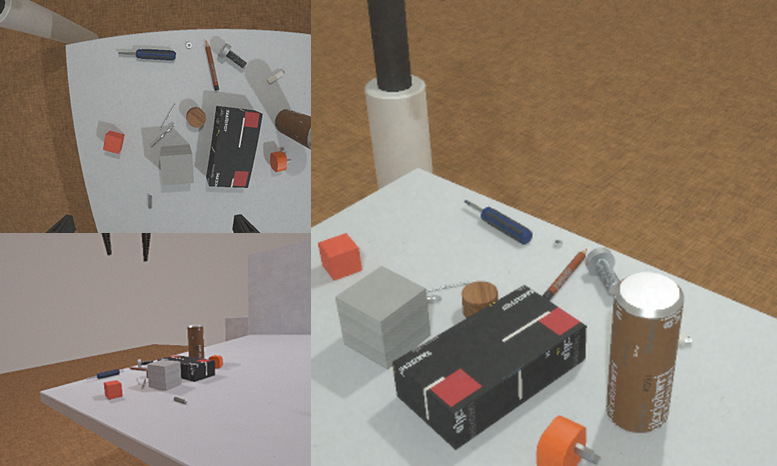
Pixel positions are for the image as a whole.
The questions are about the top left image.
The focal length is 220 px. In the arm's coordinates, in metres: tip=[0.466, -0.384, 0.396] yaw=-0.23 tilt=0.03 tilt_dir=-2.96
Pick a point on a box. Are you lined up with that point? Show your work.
Box: at (233, 147)
Where the gripper would land: (164, 122)
Gap right in the picture ~ 0.127 m
Gap up in the picture ~ -0.038 m
Picture right, in the arm's axes = (cos(yaw), sin(yaw)) = (cos(-0.23), sin(-0.23)) = (0.974, -0.228)
Picture up, in the arm's axes = (-sin(yaw), cos(yaw)) = (0.228, 0.974)
Move = gap right * picture right + gap up * picture up = 0.127 * (0.974, -0.228) + (-0.038) * (0.228, 0.974) = (0.115, -0.066) m
New position = tip + move = (0.466, -0.384) + (0.115, -0.066) = (0.581, -0.450) m
Distance to move = sqrt(0.115**2 + (-0.066)**2) = 0.133 m
Lined up (within 0.02 m)? 0.133 >= 0.02, so no
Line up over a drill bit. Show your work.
Drill bit: at (168, 116)
Where the gripper would land: (164, 122)
Gap right in the picture ~ 0.007 m
Gap up in the picture ~ 0.014 m
Picture right, in the arm's axes = (cos(yaw), sin(yaw)) = (cos(-0.23), sin(-0.23)) = (0.974, -0.228)
Picture up, in the arm's axes = (-sin(yaw), cos(yaw)) = (0.228, 0.974)
Move = gap right * picture right + gap up * picture up = 0.007 * (0.974, -0.228) + 0.014 * (0.228, 0.974) = (0.010, 0.012) m
New position = tip + move = (0.466, -0.384) + (0.010, 0.012) = (0.476, -0.372) m
Distance to move = sqrt(0.010**2 + 0.012**2) = 0.016 m
Already lined up (within 0.02 m)? 0.016 < 0.02, so yes
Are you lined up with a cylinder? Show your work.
Cylinder: at (196, 117)
Where the gripper would land: (164, 122)
Gap right in the picture ~ 0.059 m
Gap up in the picture ~ 0.015 m
Picture right, in the arm's axes = (cos(yaw), sin(yaw)) = (cos(-0.23), sin(-0.23)) = (0.974, -0.228)
Picture up, in the arm's axes = (-sin(yaw), cos(yaw)) = (0.228, 0.974)
Move = gap right * picture right + gap up * picture up = 0.059 * (0.974, -0.228) + 0.015 * (0.228, 0.974) = (0.061, 0.001) m
New position = tip + move = (0.466, -0.384) + (0.061, 0.001) = (0.527, -0.383) m
Distance to move = sqrt(0.061**2 + 0.001**2) = 0.061 m
Lined up (within 0.02 m)? 0.061 >= 0.02, so no
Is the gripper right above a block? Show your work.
Block: at (176, 164)
Where the gripper would land: (164, 122)
Gap right in the picture ~ 0.021 m
Gap up in the picture ~ -0.064 m
Picture right, in the arm's axes = (cos(yaw), sin(yaw)) = (cos(-0.23), sin(-0.23)) = (0.974, -0.228)
Picture up, in the arm's axes = (-sin(yaw), cos(yaw)) = (0.228, 0.974)
Move = gap right * picture right + gap up * picture up = 0.021 * (0.974, -0.228) + (-0.064) * (0.228, 0.974) = (0.006, -0.067) m
New position = tip + move = (0.466, -0.384) + (0.006, -0.067) = (0.472, -0.451) m
Distance to move = sqrt(0.006**2 + (-0.067)**2) = 0.067 m
Lined up (within 0.02 m)? 0.067 >= 0.02, so no
